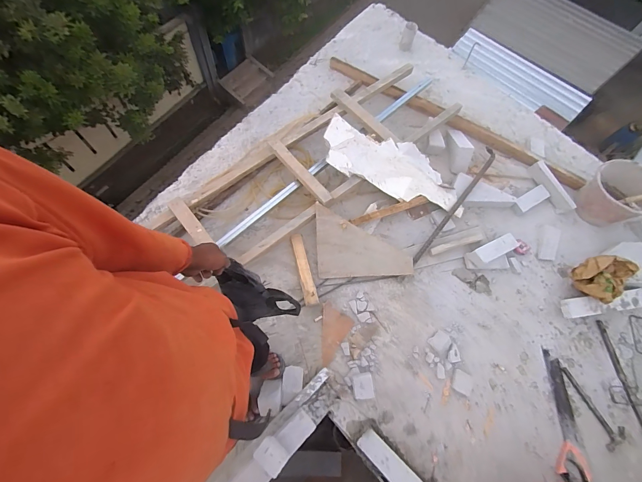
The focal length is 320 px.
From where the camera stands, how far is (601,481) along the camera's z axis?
1.102 m

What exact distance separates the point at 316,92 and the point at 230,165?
64.0 cm

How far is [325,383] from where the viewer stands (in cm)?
118.0

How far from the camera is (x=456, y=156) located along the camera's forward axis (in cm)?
157.6

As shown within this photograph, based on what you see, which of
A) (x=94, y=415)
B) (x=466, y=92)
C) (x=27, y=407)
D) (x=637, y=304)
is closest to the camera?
(x=27, y=407)

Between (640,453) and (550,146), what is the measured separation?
1.365 meters

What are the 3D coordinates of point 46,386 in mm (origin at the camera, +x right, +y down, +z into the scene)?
(-135, 72, 157)

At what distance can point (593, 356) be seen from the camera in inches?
50.66

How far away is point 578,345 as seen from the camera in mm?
1304

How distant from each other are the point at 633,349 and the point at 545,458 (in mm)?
600

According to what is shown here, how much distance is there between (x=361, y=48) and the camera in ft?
6.059

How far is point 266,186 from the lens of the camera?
1.514 m

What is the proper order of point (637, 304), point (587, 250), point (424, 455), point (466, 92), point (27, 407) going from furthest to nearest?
1. point (466, 92)
2. point (587, 250)
3. point (637, 304)
4. point (424, 455)
5. point (27, 407)

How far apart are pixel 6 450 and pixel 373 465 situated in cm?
120.3

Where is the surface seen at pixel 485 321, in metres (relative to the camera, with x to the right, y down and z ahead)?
(0.688, 0.338, 1.333)

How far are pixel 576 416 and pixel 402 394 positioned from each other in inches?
25.94

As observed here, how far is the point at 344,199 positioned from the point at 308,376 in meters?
0.808

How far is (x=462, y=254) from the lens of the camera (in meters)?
1.412

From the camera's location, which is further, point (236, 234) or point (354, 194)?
point (354, 194)

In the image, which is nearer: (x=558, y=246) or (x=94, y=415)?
(x=94, y=415)

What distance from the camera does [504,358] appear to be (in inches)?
50.21

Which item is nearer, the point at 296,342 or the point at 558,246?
the point at 296,342

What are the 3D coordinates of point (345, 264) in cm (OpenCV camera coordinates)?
(10.6, 10.2, 136.4)
